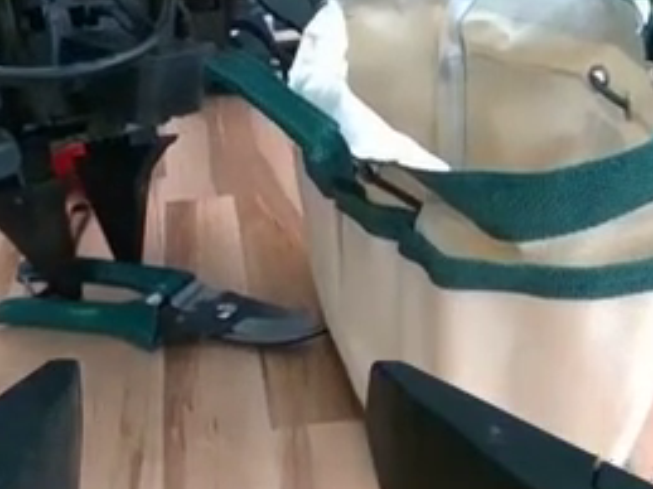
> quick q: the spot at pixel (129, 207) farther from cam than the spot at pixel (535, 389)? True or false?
True
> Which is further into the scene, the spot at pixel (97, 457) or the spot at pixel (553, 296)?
The spot at pixel (97, 457)
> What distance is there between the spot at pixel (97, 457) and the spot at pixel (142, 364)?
Roughly 64 millimetres
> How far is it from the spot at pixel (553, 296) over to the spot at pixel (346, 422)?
Roughly 120 millimetres
